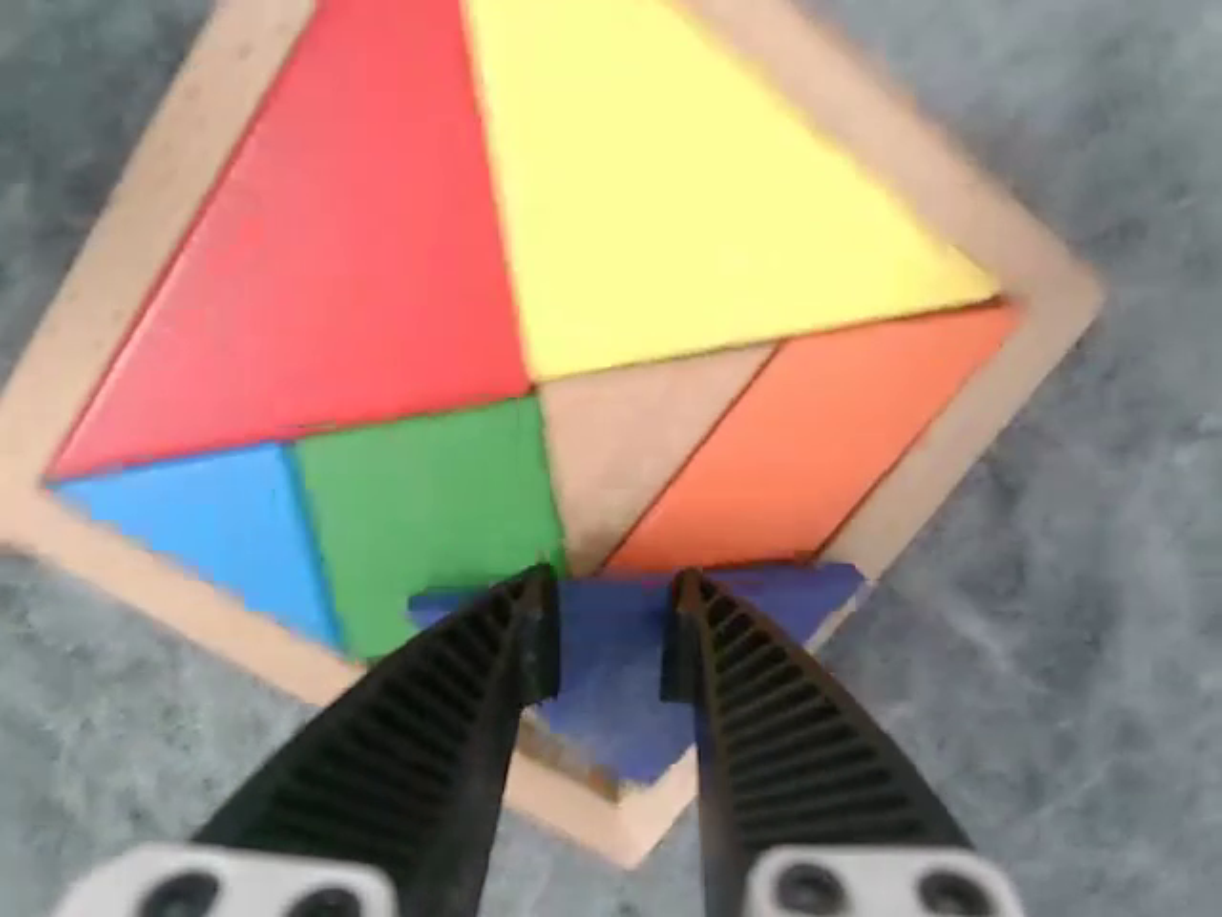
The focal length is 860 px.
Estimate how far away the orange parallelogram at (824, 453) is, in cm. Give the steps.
Actual size ≈ 2.5 cm
Edges: (749, 386), (869, 492)
Apparent size = √((869 − 749)² + (492 − 386)²) = 160 px
Distance = focal length × actual size / apparent size = 860 × 2.5 / 160 = 13.4 cm
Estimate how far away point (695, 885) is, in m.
0.16
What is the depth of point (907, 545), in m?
0.14
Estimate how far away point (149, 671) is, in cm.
13.8
